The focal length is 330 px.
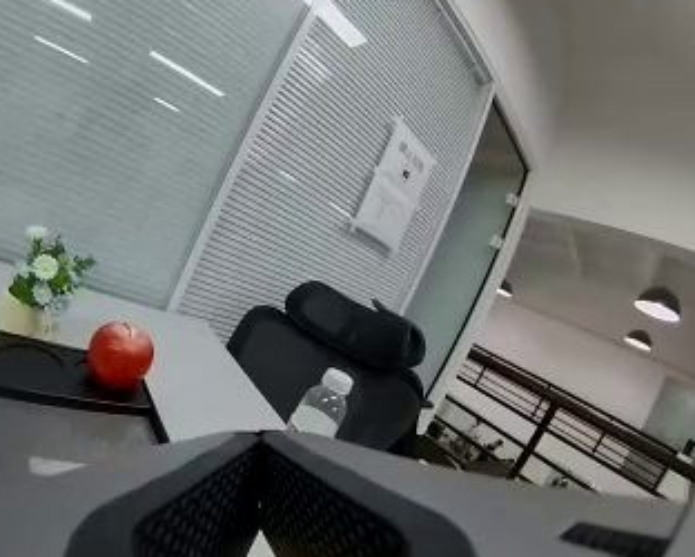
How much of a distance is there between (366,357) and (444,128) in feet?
4.03

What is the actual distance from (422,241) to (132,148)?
1.35m

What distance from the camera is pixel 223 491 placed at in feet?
0.27

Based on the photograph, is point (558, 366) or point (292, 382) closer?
point (292, 382)

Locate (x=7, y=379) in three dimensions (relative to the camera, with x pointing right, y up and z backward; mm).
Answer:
(-330, -111, -221)

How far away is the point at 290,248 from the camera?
1158 millimetres

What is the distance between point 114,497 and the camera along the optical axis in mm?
56

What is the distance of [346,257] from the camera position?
136.6 centimetres

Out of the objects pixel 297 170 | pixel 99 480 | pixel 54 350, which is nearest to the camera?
pixel 99 480

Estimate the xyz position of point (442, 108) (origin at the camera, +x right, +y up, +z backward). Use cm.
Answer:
(47.6, 79.4, -151.7)

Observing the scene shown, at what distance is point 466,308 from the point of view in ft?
8.07

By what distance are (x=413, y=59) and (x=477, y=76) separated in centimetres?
59.7

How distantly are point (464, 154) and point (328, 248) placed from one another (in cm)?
99.0

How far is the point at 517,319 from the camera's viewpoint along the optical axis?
5100 millimetres

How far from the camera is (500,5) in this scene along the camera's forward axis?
1.62 m

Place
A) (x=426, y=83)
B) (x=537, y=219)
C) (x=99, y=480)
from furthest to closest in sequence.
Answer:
(x=537, y=219) → (x=426, y=83) → (x=99, y=480)

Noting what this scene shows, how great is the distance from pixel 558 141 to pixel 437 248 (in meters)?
1.31

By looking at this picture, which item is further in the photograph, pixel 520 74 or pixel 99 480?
pixel 520 74

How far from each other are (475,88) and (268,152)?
4.387ft

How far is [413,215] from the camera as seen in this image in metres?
1.58

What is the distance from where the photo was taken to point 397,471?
0.276 ft

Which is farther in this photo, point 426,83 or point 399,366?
point 426,83

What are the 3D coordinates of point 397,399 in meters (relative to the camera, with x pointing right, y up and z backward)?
(0.127, -0.293, -0.814)
